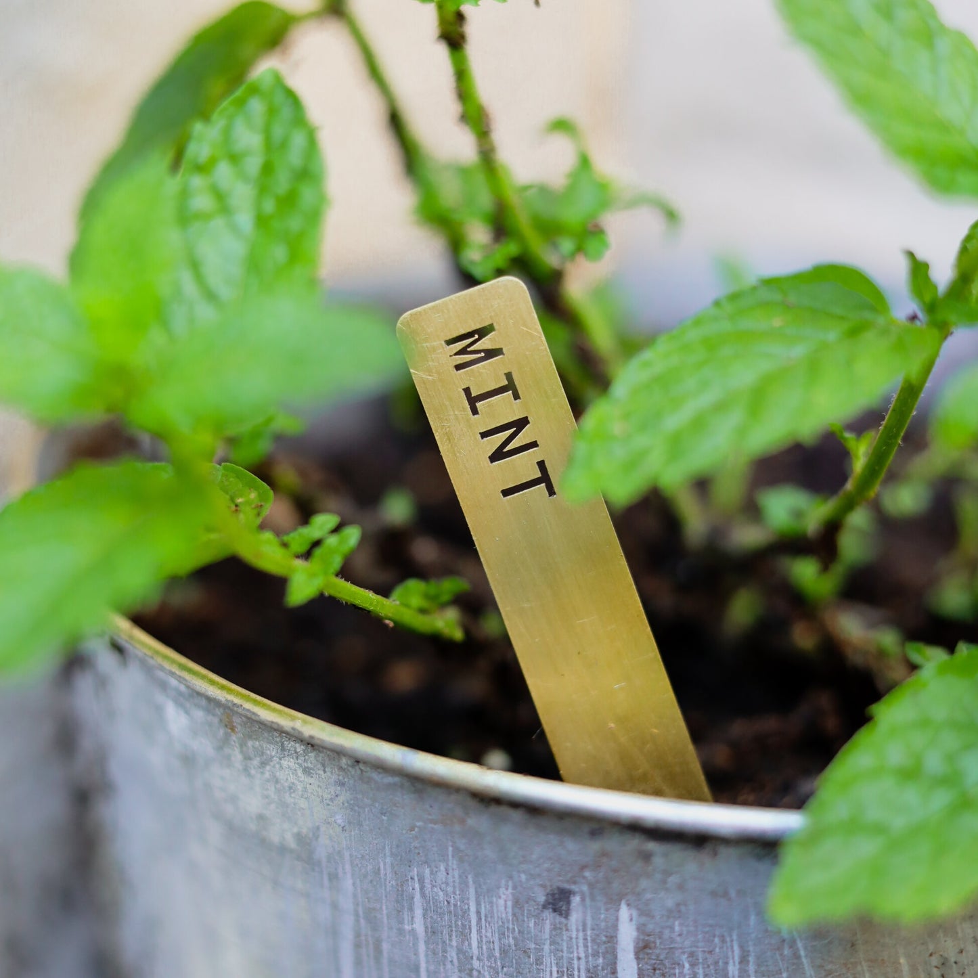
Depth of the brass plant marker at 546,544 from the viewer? 18.6 centimeters.
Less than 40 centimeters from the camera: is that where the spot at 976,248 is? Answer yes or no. Yes.
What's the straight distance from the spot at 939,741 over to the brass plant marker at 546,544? 5.4 centimeters.
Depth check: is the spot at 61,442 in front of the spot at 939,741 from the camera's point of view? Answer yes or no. No.
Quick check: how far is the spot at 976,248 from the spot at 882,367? 2.4 centimeters.
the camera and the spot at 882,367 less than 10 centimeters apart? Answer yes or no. No.
